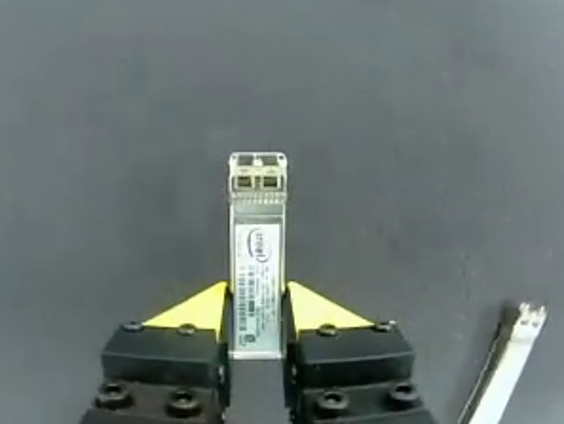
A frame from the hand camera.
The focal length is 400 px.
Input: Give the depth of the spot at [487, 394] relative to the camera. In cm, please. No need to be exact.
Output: Its depth is about 13 centimetres.
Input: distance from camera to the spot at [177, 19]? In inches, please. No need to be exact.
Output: 5 inches or so.
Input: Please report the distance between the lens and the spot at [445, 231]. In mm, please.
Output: It's 131 millimetres away.
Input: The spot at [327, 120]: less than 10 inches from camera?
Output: Yes.
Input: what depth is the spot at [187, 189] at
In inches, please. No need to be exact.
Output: It's about 5 inches away.
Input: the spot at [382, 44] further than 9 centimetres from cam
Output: Yes.
